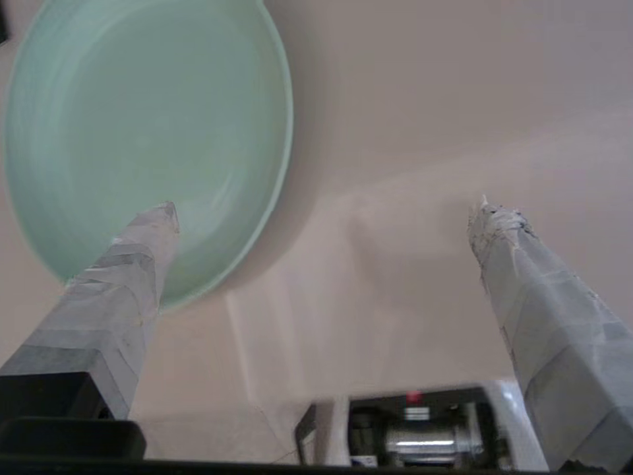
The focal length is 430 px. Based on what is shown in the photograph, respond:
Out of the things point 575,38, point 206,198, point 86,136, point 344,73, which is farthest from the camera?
point 86,136

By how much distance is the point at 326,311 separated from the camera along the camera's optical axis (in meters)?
0.216

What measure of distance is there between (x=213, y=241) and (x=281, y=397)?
0.303 feet

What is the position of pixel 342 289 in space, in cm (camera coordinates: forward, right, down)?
(21.4, 1.3, 2.6)

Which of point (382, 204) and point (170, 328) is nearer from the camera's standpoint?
point (382, 204)

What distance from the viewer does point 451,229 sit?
0.197 meters

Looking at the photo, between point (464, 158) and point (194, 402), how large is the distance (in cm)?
19.7

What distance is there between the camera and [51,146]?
27.5 cm

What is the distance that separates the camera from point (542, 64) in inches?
7.22

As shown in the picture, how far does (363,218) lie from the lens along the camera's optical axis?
0.687 ft

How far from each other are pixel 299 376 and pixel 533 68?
180 millimetres

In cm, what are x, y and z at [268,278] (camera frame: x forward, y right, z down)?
(22.7, -2.6, 2.2)

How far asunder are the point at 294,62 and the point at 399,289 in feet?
0.416

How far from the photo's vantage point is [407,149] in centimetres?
20.2

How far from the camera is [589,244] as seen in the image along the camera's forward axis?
0.589 ft

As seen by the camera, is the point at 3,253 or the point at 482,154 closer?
the point at 482,154

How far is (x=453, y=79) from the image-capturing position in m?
0.195

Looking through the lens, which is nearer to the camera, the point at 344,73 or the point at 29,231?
the point at 344,73

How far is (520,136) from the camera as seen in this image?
0.613 feet

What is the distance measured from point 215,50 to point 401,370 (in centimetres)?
19.5

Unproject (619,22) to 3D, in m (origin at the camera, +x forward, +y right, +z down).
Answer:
(0.175, 0.120, -0.085)

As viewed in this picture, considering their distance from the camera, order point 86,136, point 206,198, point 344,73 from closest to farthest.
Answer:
point 344,73 < point 206,198 < point 86,136

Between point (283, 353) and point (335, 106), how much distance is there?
13.0 centimetres
